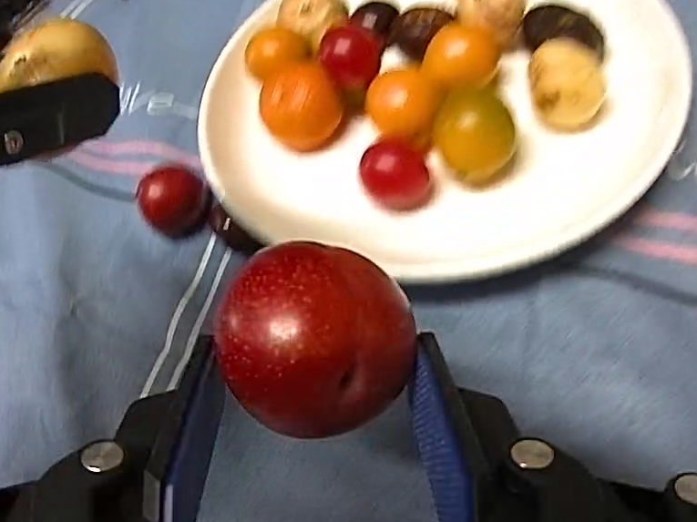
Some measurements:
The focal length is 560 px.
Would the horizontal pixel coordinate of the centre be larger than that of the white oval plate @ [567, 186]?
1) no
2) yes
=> 1) no
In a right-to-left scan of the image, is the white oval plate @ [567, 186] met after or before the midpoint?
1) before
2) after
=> 1) before
